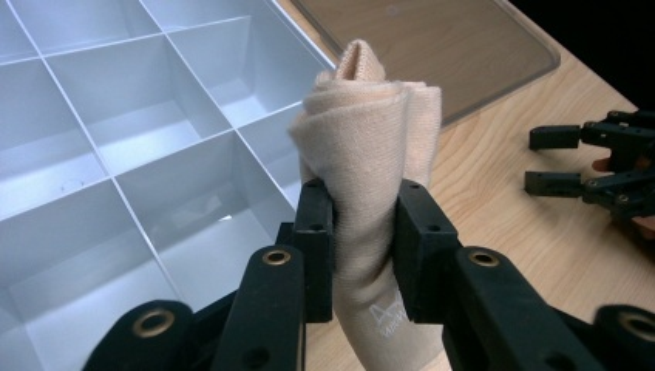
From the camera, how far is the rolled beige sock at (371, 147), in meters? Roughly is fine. around 0.08 m
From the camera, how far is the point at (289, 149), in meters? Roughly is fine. around 0.24 m
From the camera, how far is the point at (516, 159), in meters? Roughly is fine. around 0.32 m
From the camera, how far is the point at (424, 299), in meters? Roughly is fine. around 0.08 m
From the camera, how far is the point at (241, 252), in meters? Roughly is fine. around 0.20 m
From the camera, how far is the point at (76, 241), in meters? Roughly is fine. around 0.17 m
